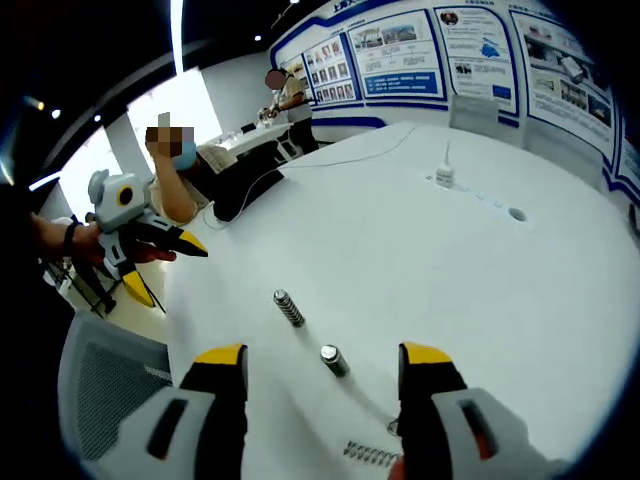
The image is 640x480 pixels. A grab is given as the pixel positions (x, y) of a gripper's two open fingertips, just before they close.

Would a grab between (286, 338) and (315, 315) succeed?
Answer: No

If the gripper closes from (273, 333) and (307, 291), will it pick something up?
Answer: Yes

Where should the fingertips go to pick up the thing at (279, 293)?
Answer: [[275, 320], [304, 301]]

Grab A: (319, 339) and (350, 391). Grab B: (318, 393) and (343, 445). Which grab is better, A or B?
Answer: A

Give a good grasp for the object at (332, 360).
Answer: [[318, 375], [354, 352]]

